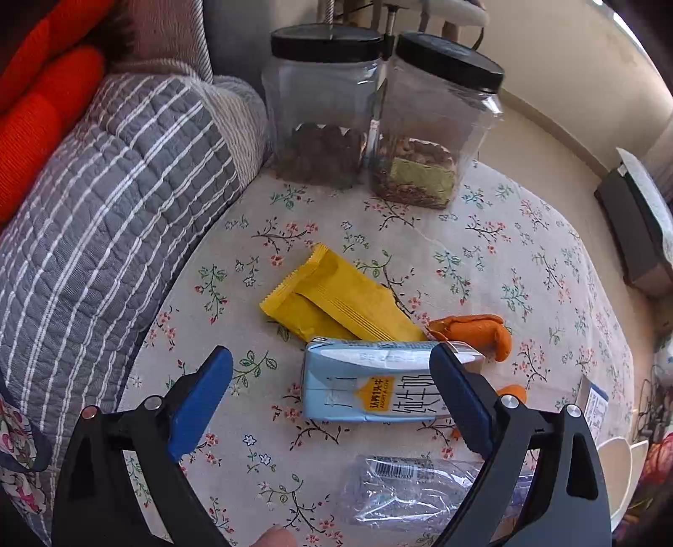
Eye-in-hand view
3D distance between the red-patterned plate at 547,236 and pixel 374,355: Red-patterned plate not visible
light blue milk carton pixel: 370,383
range the floral tablecloth at 484,269 to pixel 380,260: 11.1 centimeters
farthest of pixel 523,138 and pixel 332,97: Pixel 523,138
